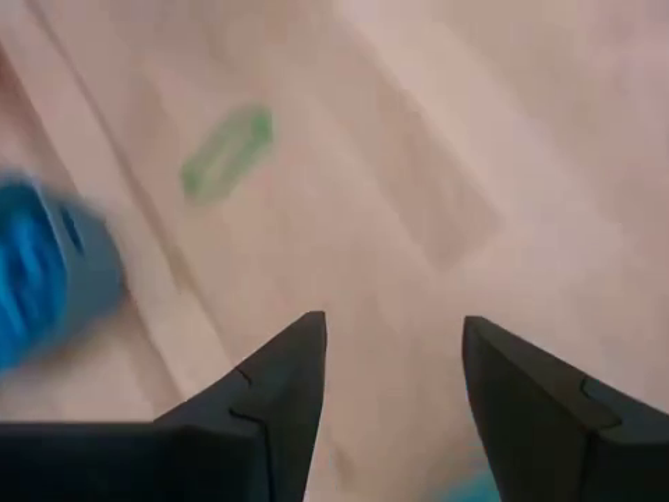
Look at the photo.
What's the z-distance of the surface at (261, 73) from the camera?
319 mm
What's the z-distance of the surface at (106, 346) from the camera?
327 mm
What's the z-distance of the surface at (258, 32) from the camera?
324 mm
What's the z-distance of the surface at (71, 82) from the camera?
367 mm
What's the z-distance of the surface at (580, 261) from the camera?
246 mm
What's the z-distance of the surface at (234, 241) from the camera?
308 mm
